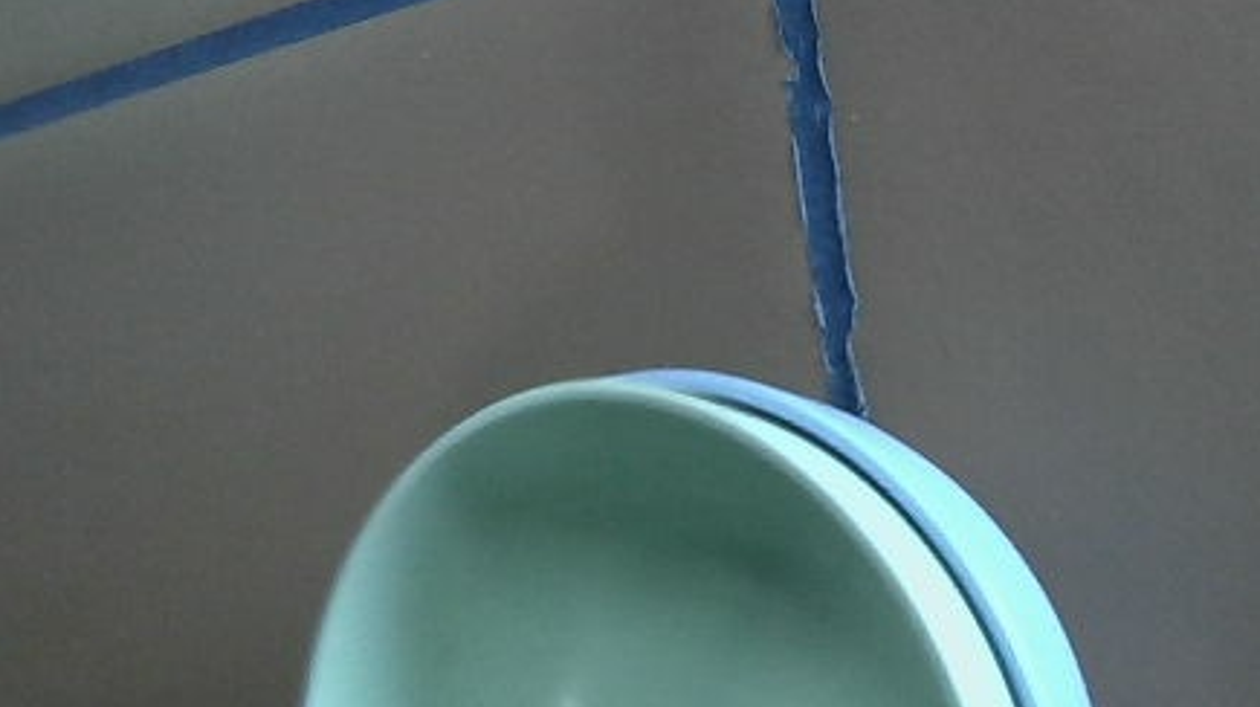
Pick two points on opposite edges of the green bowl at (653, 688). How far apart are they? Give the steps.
Real size ≈ 12.1 cm
Edge pixels: (311, 672), (1000, 672)
Size in pixels = 1000 − 311 = 689 px
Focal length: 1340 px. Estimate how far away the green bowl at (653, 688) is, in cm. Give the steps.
Depth = focal length × real size / size in pixels = 1340 × 12.1 / 689 = 23.5 cm
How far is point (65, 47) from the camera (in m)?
0.372
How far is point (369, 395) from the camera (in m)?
0.323
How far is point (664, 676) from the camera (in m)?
0.254
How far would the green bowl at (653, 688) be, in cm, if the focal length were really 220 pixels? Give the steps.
Depth = focal length × real size / size in pixels = 220 × 12.1 / 689 = 3.9 cm
